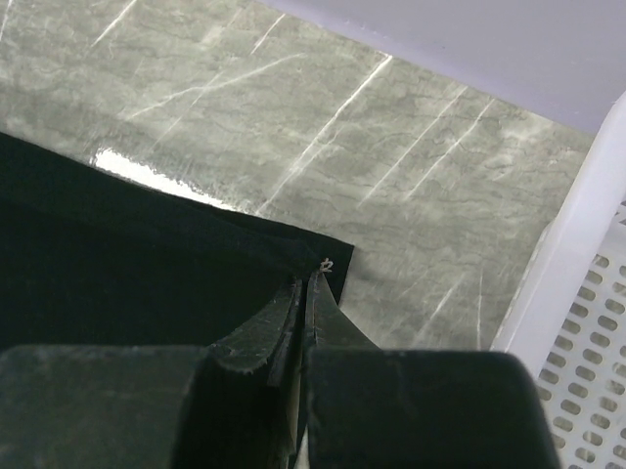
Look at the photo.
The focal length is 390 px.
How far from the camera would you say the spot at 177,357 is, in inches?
Approximately 1.3 in.

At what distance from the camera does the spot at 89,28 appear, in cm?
23.6 cm.

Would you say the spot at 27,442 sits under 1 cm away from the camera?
no

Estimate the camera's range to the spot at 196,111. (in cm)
22.8 cm, roughly.

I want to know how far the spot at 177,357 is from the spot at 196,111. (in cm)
It comes to 22.0 cm.

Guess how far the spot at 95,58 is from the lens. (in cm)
23.4 cm from the camera.

